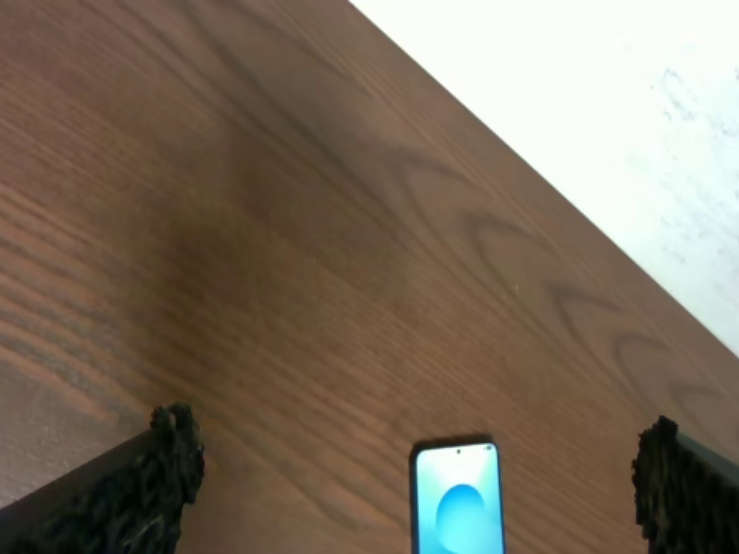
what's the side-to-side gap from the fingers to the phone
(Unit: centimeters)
right 2.8
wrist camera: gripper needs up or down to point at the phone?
down
